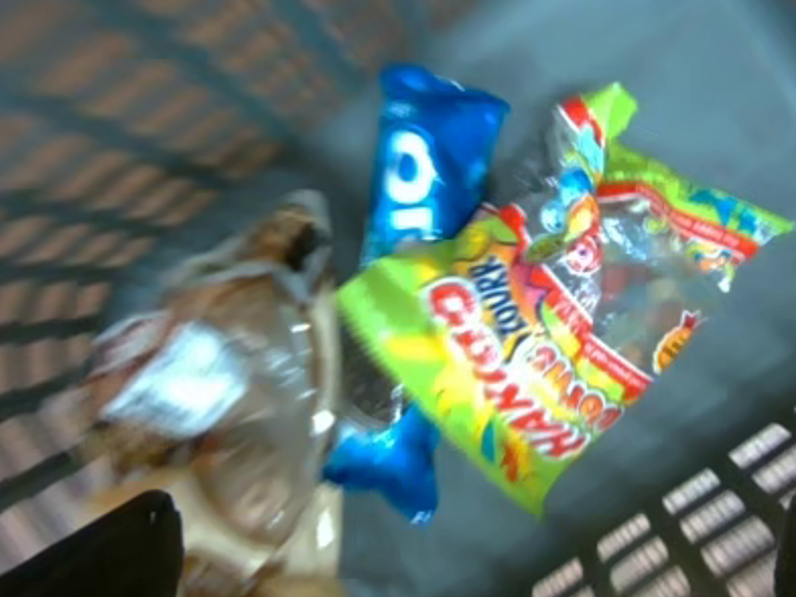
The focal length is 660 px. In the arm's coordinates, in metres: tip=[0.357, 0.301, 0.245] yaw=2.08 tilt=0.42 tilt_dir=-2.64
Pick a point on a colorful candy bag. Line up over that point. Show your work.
Colorful candy bag: at (528, 344)
Going straight down, the gripper lands at: (466, 364)
Error right in the image ≈ 0.025 m
Error up in the image ≈ 0.008 m
Image right, in the arm's axes = (cos(yaw), sin(yaw)) = (cos(2.08), sin(2.08)) = (-0.487, 0.873)
Image up, in the arm's axes = (-sin(yaw), cos(yaw)) = (-0.873, -0.487)
Move = error right × image right + error up × image up = 0.025 × (-0.487, 0.873) + 0.008 × (-0.873, -0.487) = (-0.019, 0.018) m
Target = tip + move = (0.357, 0.301) + (-0.019, 0.018) = (0.338, 0.319) m
Length of the move = √((-0.019)² + 0.018²) = 0.026 m
Lined up already (within 0.02 m)? 0.026 ≥ 0.02, so no
